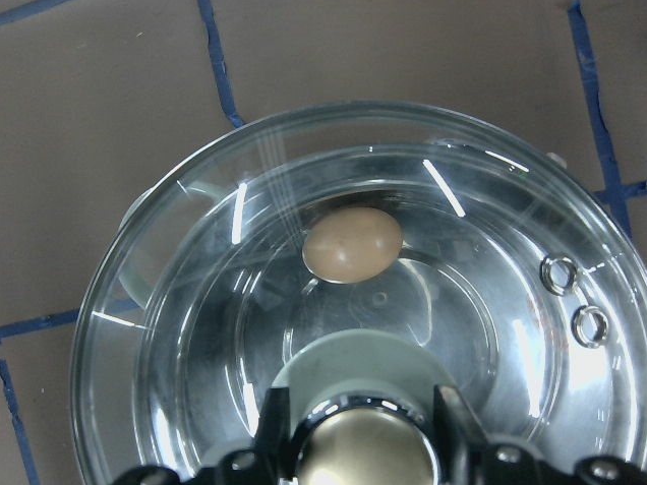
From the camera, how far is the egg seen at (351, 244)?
260 mm
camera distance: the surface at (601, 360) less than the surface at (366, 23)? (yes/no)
Yes
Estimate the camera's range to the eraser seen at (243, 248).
Eraser not found
